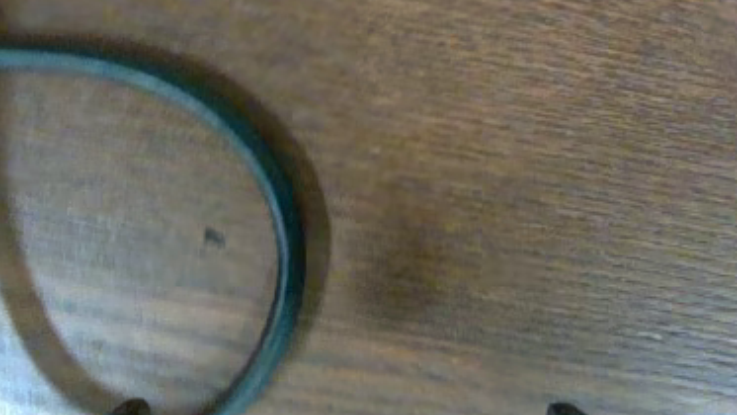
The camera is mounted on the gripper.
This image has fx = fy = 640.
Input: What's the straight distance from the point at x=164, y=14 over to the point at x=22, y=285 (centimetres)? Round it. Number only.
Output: 6
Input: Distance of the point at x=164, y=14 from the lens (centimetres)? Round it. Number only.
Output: 13
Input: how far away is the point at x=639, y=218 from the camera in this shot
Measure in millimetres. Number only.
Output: 122
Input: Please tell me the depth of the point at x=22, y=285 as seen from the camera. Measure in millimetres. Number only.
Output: 132
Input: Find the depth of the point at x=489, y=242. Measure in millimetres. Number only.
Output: 124
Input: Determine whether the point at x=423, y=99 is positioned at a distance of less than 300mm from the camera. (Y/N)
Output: Y
